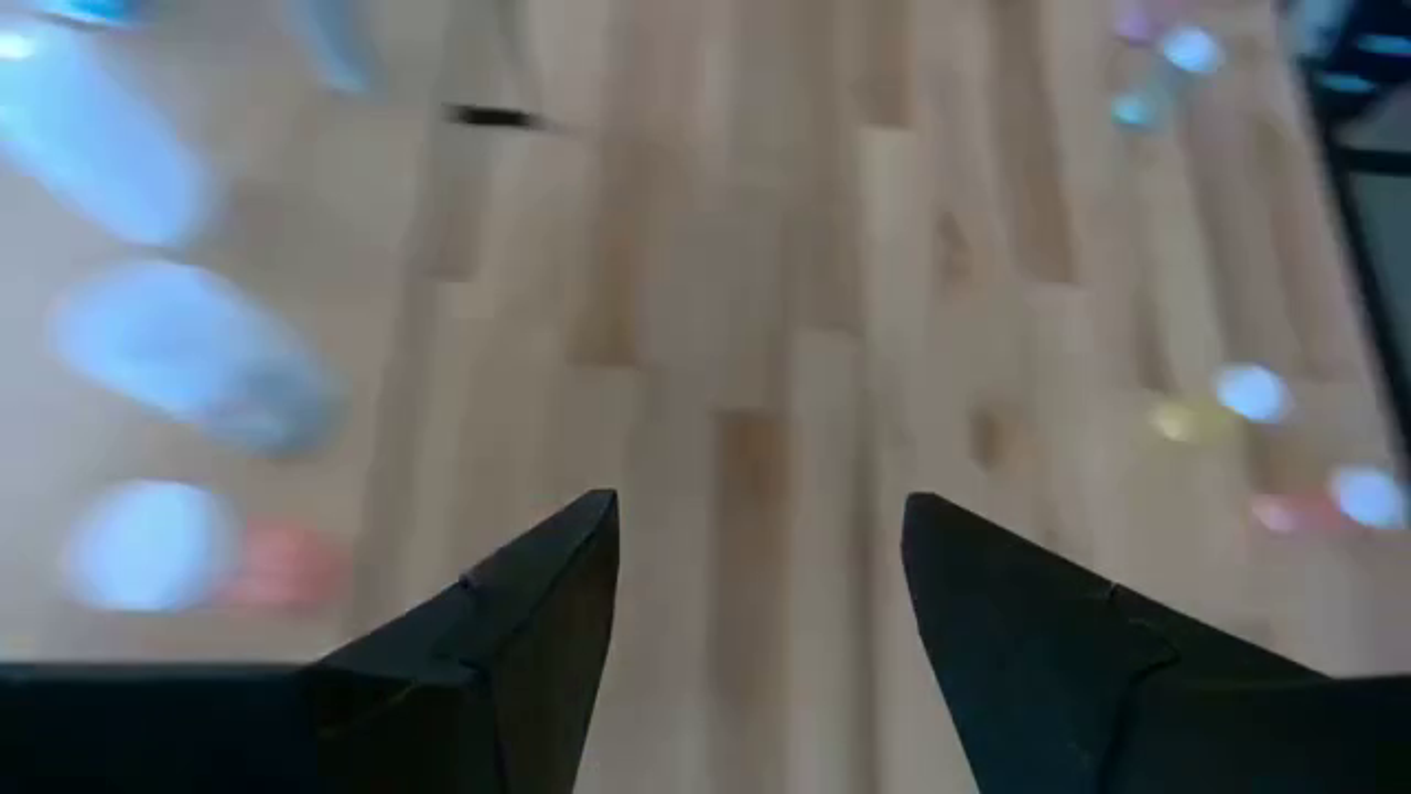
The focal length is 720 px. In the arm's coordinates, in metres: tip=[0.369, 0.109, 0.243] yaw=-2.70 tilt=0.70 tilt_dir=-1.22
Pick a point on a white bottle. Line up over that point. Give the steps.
White bottle: at (164, 331)
Spot straight below the gripper: (697, 621)
Error right in the image ≈ -0.153 m
Error up in the image ≈ 0.065 m
Image right, in the arm's axes = (cos(yaw), sin(yaw)) = (cos(-2.70), sin(-2.70)) = (-0.904, -0.427)
Image up, in the arm's axes = (-sin(yaw), cos(yaw)) = (0.427, -0.904)
Move = error right * image right + error up * image up = -0.153 * (-0.904, -0.427) + 0.065 * (0.427, -0.904) = (0.166, 0.007) m
Target = tip + move = (0.369, 0.109) + (0.166, 0.007) = (0.535, 0.116) m
Length of the move = sqrt(0.166^2 + 0.007^2) = 0.166 m
Lined up before the move (within 0.02 m)? 0.166 >= 0.02, so no
